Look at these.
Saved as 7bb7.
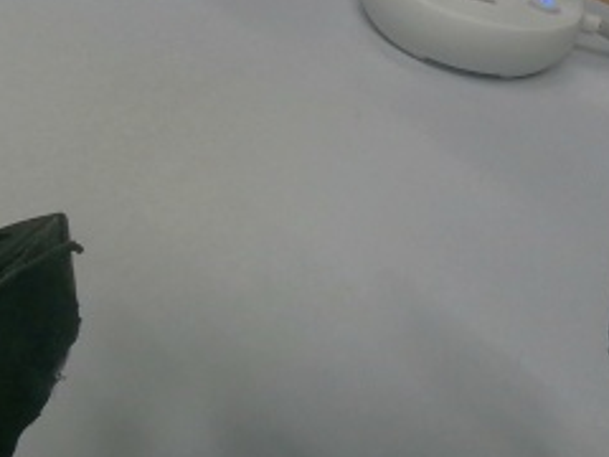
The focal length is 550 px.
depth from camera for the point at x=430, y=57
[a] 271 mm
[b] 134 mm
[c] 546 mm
[a]
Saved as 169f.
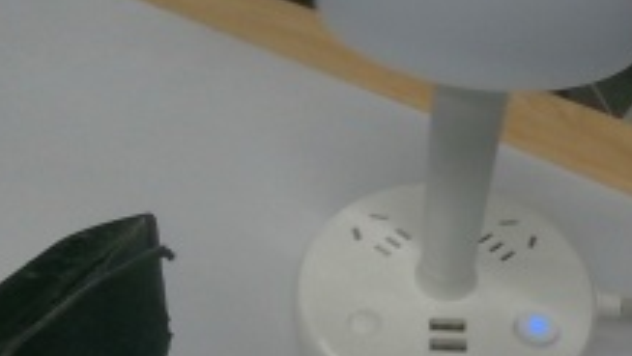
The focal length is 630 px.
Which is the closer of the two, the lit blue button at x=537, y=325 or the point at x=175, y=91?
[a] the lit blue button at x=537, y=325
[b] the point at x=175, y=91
[a]
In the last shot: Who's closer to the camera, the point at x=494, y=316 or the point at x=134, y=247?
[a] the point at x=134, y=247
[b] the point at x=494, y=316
[a]
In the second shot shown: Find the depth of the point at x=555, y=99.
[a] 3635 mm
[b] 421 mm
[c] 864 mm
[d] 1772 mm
[b]
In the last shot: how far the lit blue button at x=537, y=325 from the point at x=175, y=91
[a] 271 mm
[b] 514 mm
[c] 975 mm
[a]
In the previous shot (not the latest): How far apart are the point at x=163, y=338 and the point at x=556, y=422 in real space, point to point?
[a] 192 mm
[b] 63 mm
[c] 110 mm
[c]
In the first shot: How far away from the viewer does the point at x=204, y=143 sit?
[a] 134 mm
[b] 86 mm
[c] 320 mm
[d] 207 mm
[d]
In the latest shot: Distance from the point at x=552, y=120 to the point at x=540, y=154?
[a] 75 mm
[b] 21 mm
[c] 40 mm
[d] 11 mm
[c]
